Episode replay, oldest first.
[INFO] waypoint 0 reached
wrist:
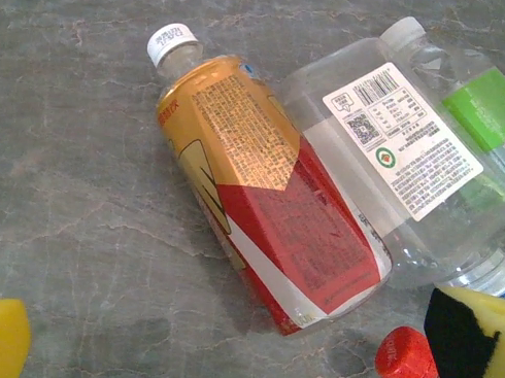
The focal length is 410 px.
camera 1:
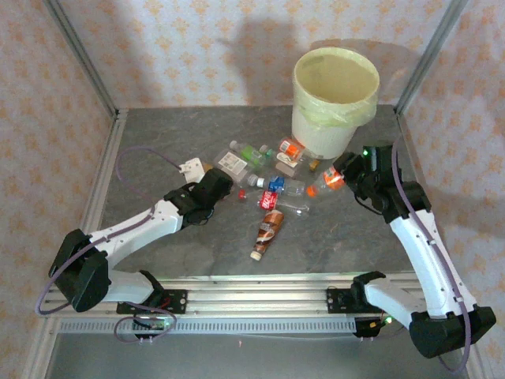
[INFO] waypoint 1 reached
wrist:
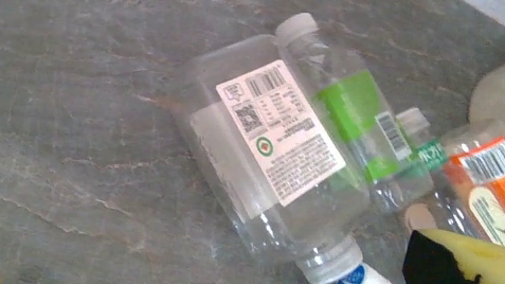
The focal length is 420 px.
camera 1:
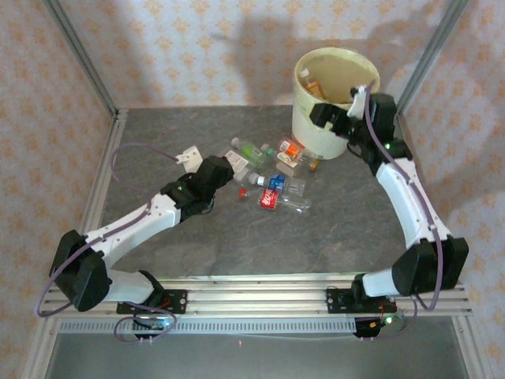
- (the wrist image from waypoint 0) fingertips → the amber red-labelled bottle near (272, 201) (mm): 100
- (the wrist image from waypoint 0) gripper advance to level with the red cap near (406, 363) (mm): 61
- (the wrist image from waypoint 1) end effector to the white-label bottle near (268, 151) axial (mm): 151
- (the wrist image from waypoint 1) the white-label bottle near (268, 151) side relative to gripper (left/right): right
